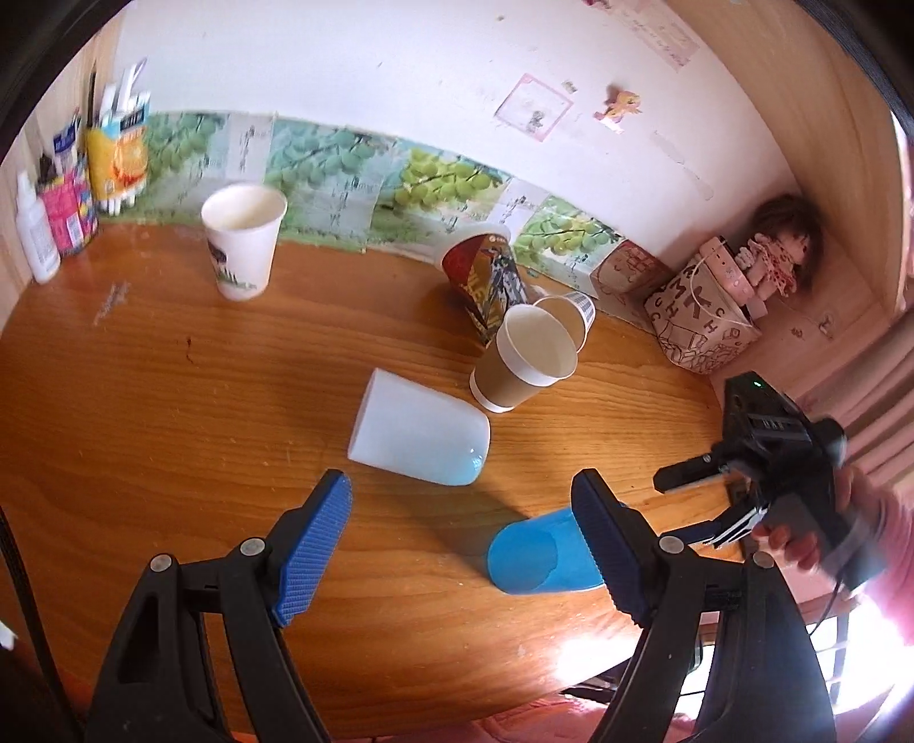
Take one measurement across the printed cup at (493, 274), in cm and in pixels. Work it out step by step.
Physical size ≈ 6.4 cm
Edges: (458, 294), (514, 263)
Size in the image = sqrt((514 - 458)^2 + (294 - 263)^2) = 64 px
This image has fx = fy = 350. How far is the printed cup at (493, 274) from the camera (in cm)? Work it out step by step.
Distance = focal length * physical size / size in the image = 350 * 6.4 / 64 = 35.0 cm
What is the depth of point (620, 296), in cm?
58.3
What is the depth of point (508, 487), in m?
0.291
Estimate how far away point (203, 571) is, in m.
0.060
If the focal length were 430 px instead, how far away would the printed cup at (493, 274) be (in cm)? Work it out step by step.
Distance = focal length * physical size / size in the image = 430 * 6.4 / 64 = 43.0 cm
